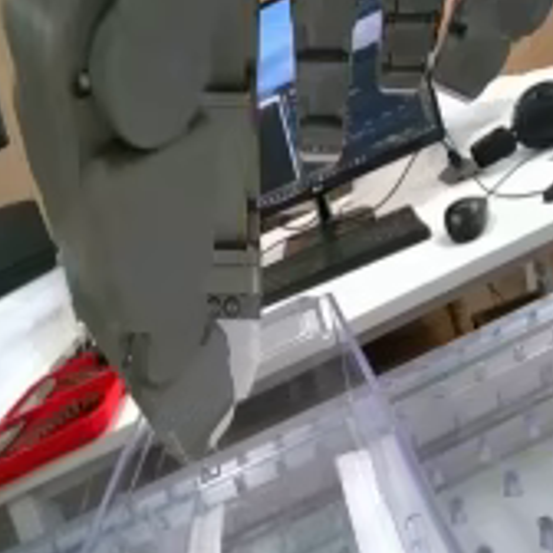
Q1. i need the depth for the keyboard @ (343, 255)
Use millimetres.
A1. I'd estimate 752 millimetres.

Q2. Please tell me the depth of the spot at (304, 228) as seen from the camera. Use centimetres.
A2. Maybe 105.8 centimetres.

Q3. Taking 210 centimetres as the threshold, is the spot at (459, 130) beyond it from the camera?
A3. no

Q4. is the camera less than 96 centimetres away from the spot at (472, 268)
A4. yes

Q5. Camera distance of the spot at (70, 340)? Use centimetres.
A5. 113.6 centimetres from the camera.

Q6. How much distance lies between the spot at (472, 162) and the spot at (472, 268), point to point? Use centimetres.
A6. My estimate is 43.5 centimetres.

